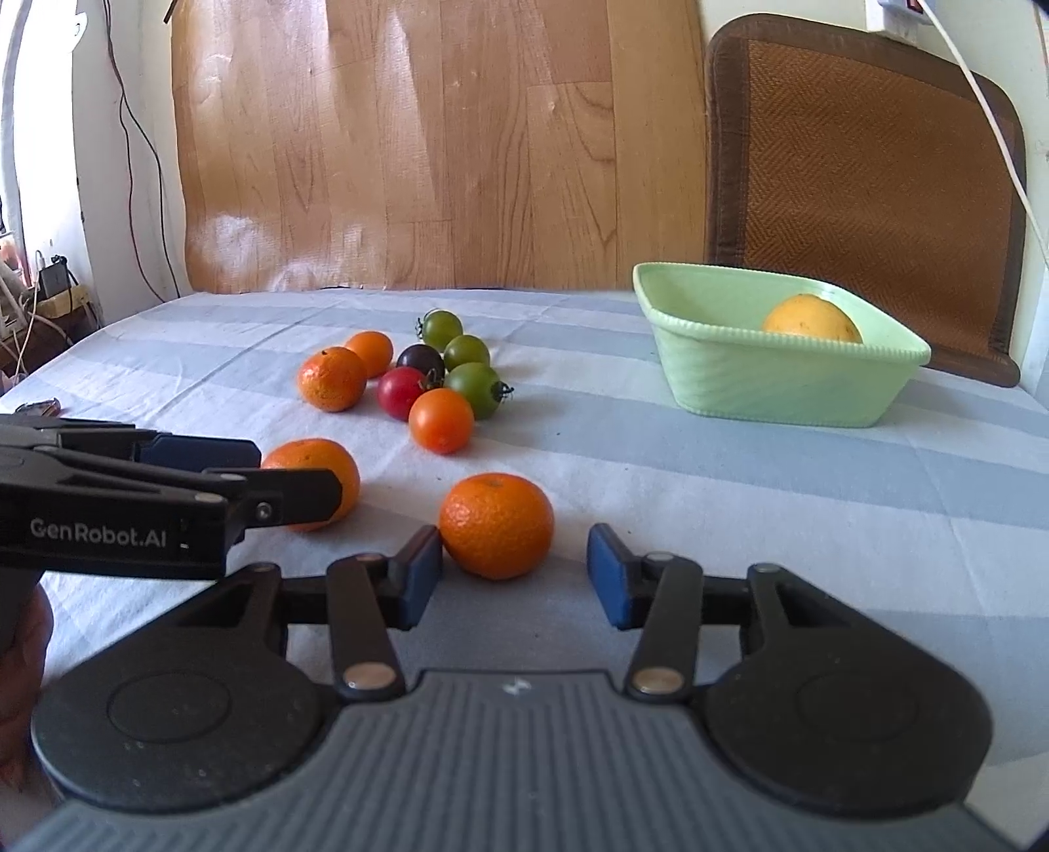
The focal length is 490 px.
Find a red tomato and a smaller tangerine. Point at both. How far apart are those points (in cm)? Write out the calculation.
Red tomato: at (442, 418), depth ~ 21.2 cm
Smaller tangerine: at (333, 377), depth ~ 24.9 cm
Offset in the image plane ~ 7.0 cm
Depth offset = 24.9 - 21.2 = 3.7 cm
Distance = sqrt(offset in the image plane**2 + depth offset**2) = sqrt(7.0**2 + 3.7**2) = 7.9 cm
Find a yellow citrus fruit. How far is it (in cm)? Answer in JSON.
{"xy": [806, 314], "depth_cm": 21.3}
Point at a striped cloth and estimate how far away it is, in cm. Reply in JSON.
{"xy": [919, 519], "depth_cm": 15.8}
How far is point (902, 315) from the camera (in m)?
0.38
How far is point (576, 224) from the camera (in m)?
0.47
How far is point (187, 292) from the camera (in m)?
0.67
